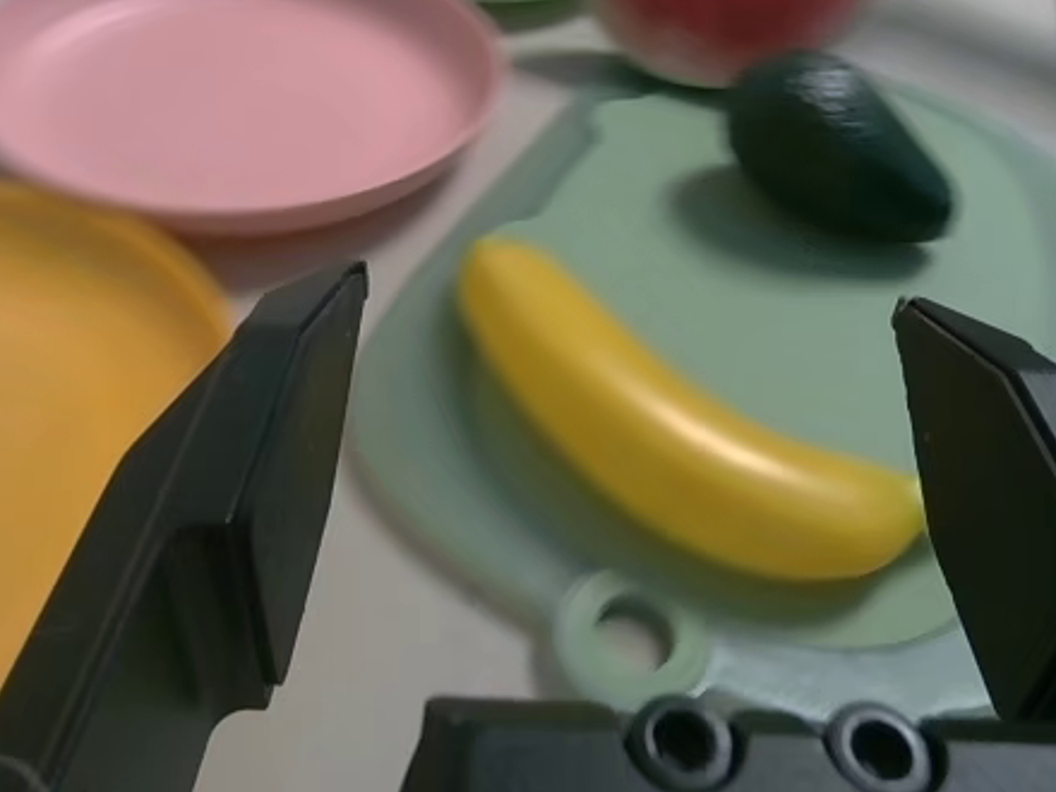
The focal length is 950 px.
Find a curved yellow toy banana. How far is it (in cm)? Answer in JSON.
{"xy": [757, 500], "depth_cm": 22.2}
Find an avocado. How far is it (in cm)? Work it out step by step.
Position in the image: (817, 138)
Edges: (757, 65), (901, 242)
Size in pixels = √((901 - 757)² + (242 - 65)²) = 228 px
Physical size ≈ 8.2 cm
Depth = focal length × physical size / size in pixels = 950 × 8.2 / 228 = 34.2 cm
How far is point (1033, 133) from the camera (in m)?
0.434
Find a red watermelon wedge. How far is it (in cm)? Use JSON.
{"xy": [699, 6], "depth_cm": 37.5}
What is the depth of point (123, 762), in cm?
6.9
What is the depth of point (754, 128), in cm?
34.1
